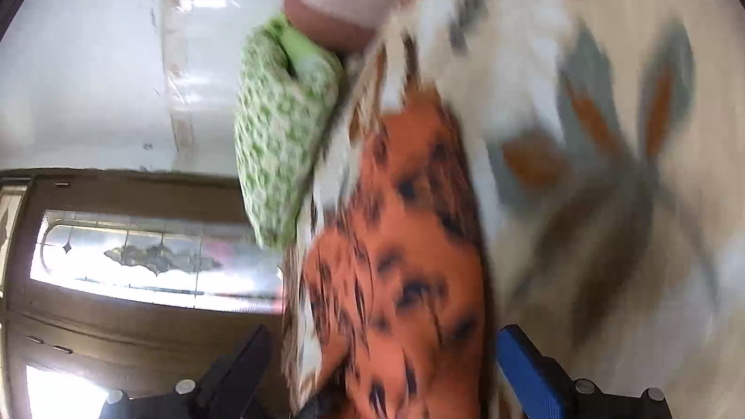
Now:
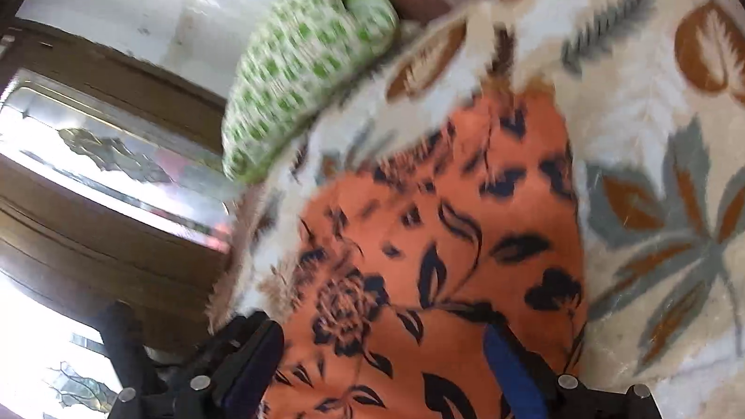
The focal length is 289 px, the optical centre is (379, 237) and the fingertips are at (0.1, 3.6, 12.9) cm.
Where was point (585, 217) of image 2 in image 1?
[491, 208]
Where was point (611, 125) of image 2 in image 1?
[501, 89]
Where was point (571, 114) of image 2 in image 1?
[466, 101]
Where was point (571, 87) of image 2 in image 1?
[462, 71]
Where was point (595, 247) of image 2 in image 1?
[508, 233]
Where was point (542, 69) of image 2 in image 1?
[438, 64]
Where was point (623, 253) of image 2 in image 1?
[538, 229]
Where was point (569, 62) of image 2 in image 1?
[457, 42]
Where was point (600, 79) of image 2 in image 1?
[483, 45]
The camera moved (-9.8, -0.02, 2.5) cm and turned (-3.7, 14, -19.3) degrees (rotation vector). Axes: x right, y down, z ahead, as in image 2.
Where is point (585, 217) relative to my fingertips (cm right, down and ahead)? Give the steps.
In image 1: (491, 208)
Lens distortion: too large to triangulate
Depth by eye ≈ 14.3 cm
Right of the camera ≈ 12.5 cm
Down from the camera ≈ -1.2 cm
Offset = (right, down, depth) - fingertips = (12.5, -1.2, 14.3) - (0.1, 3.6, 12.9) = (12.4, -4.8, 1.4) cm
Between the fingers? no
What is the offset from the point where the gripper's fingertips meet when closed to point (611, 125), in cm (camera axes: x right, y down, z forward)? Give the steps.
In image 1: (501, 89)
Lens distortion: too large to triangulate
Depth by eye ≈ 14.1 cm
Right of the camera ≈ 16.2 cm
Down from the camera ≈ -7.9 cm
Offset = (right, down, depth) - fingertips = (16.2, -7.9, 14.1) - (0.1, 3.6, 12.9) = (16.1, -11.5, 1.2) cm
Between the fingers? no
